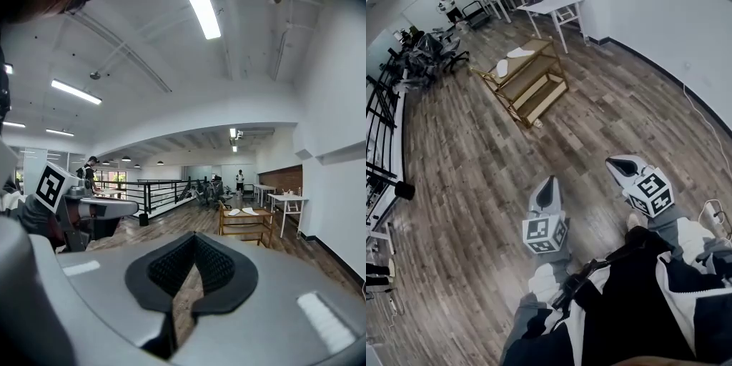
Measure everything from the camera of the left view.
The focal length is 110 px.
(1) Compute the depth difference, pixel (x=110, y=107) minus the slippers at (x=248, y=211).
Solution: approx. 1.78 metres
(2) What's the depth to the person at (x=239, y=181)?
Solution: approx. 5.07 metres
(3) Tell me the distance from the viewpoint to pixel (x=290, y=147).
Solution: approx. 1.81 metres
(4) How far from the camera would you say pixel (x=217, y=119) is?
Solution: approx. 1.84 metres
(5) For my depth test, please say which of pixel (x=239, y=136) and pixel (x=248, y=93) is the farther object.
Solution: pixel (x=239, y=136)
(6) Estimate the distance that separates the person at (x=239, y=181) and pixel (x=172, y=134).
Solution: approx. 4.26 metres
